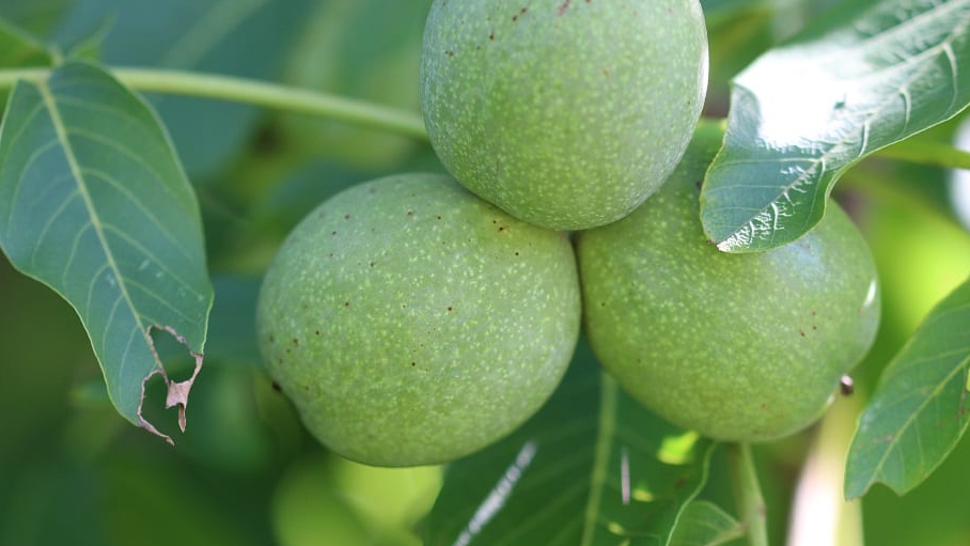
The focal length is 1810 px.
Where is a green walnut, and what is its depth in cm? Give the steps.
Pixel: (418, 321)
Edge pixels: (259, 333), (579, 306)
Span in pixels = √((579 - 259)² + (333 - 306)²) = 321 px
Real span ≈ 4.7 cm
Depth = focal length · real span / span in pixels = 1810 · 4.7 / 321 = 26.5 cm
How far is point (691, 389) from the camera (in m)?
0.267
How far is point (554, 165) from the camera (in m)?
0.253
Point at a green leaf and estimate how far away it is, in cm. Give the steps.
Pixel: (105, 223)
Edge pixels: (48, 77), (182, 426)
Span in pixels = √((182 - 48)² + (426 - 77)²) = 374 px
Real span ≈ 5.6 cm
Depth = focal length · real span / span in pixels = 1810 · 5.6 / 374 = 27.1 cm
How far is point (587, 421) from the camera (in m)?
0.307
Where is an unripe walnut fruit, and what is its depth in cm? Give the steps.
Pixel: (726, 312)
Edge pixels: (580, 266), (862, 356)
Span in pixels = √((862 - 580)² + (356 - 266)²) = 296 px
Real span ≈ 4.4 cm
Depth = focal length · real span / span in pixels = 1810 · 4.4 / 296 = 26.9 cm
